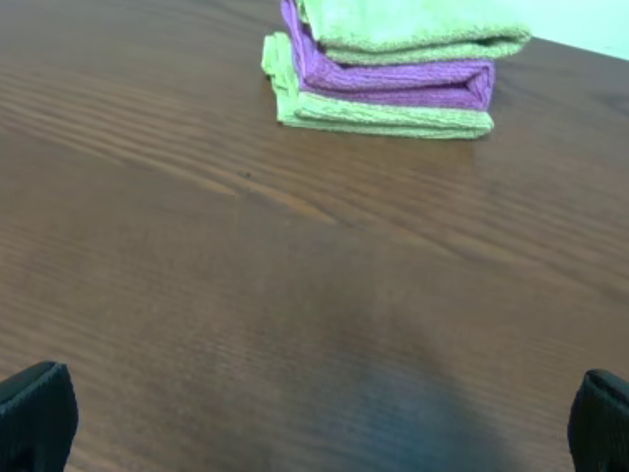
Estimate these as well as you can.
The gripper-frame move from the fingertips to the green cloth near (394, 10) is 4.9 cm to the right, 2.9 cm up and 30.0 cm forward.
The distance between the lens and the purple cloth near (451, 84) is 37.7 cm.
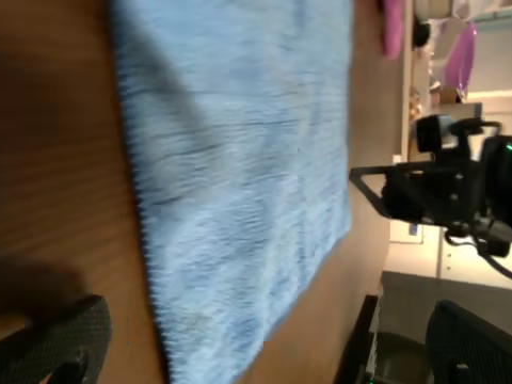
The gripper-frame move from the fingertips to the cloth near (234, 65) is 1.4 cm to the left, 5.4 cm up and 9.8 cm forward.
